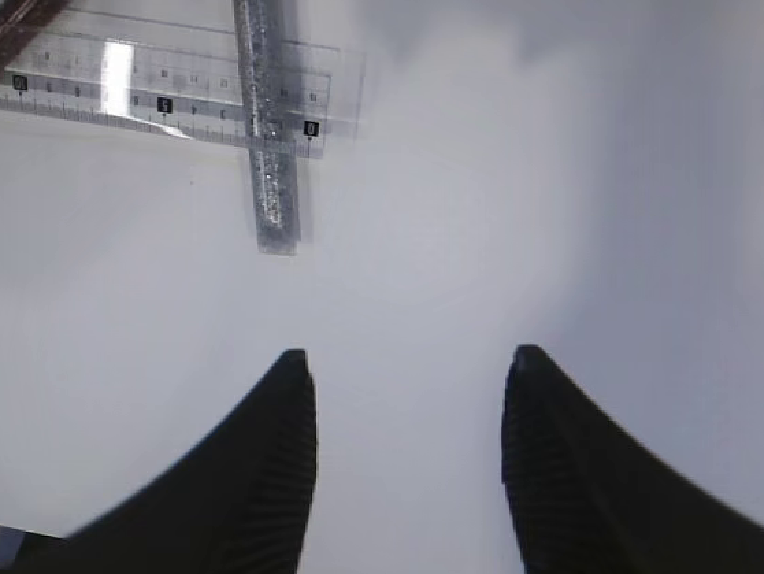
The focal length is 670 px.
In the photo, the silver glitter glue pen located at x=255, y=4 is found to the left of the gripper.
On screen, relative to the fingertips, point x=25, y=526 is lower.
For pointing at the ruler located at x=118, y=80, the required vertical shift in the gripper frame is up.
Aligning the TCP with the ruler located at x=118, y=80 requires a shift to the left.
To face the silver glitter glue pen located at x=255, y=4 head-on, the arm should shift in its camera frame up.
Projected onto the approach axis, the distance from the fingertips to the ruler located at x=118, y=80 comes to 13.2 cm.
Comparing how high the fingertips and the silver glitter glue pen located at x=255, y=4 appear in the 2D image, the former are lower.
